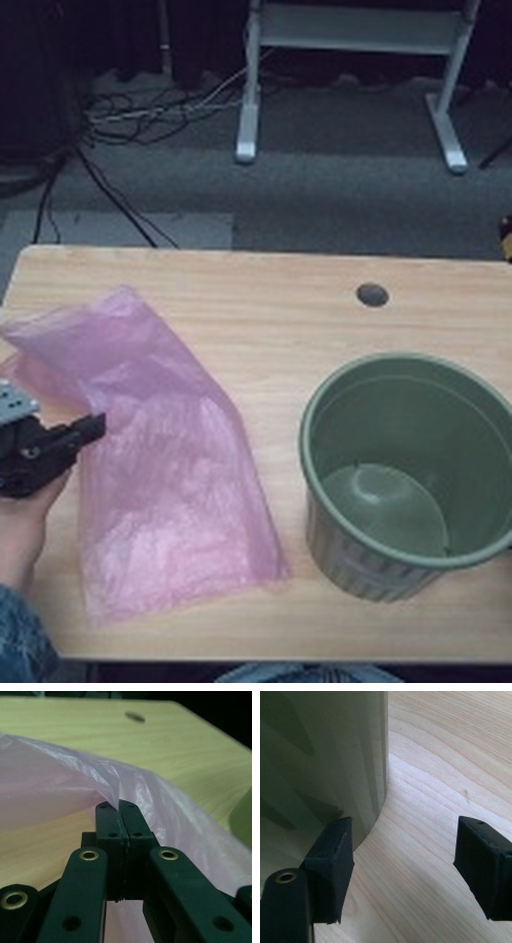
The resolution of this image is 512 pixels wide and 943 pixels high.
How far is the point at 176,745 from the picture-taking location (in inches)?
18.97

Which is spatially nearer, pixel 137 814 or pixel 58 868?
pixel 137 814

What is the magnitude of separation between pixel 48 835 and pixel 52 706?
0.31 metres

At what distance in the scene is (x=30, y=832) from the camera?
210 mm

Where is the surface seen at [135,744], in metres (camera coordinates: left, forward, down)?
(-0.015, 0.421, -0.133)

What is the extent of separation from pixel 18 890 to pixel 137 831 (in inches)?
1.87

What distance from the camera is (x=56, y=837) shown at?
217mm

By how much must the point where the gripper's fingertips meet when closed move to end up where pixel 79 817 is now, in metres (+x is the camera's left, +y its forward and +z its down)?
(0.046, 0.133, -0.007)

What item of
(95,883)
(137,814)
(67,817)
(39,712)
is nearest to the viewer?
(95,883)

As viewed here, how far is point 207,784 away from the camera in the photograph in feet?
1.35

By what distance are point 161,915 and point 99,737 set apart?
365 millimetres

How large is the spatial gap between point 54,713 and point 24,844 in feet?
0.97

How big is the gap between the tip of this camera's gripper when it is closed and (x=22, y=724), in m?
0.31

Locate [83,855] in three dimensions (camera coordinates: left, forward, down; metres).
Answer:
(0.014, 0.075, 0.013)

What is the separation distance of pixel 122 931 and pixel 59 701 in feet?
1.45

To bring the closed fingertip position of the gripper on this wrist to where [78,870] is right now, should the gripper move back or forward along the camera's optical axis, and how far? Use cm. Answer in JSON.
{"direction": "back", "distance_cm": 4.7}

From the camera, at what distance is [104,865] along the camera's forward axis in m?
0.07

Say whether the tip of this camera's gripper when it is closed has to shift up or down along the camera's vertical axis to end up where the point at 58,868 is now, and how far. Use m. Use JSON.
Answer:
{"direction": "down", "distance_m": 0.038}

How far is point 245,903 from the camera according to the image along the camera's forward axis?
0.06 meters

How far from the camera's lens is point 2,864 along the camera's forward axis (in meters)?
0.18

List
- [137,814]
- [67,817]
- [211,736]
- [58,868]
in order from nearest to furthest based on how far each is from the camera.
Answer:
[137,814] < [58,868] < [67,817] < [211,736]

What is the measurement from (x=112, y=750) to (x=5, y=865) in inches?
10.29

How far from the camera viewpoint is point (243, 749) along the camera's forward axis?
610 mm

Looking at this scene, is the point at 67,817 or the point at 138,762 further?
the point at 138,762

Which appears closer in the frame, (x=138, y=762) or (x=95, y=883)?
(x=95, y=883)

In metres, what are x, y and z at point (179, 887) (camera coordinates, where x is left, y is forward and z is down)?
(-0.014, 0.063, 0.019)

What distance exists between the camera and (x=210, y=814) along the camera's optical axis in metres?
0.34
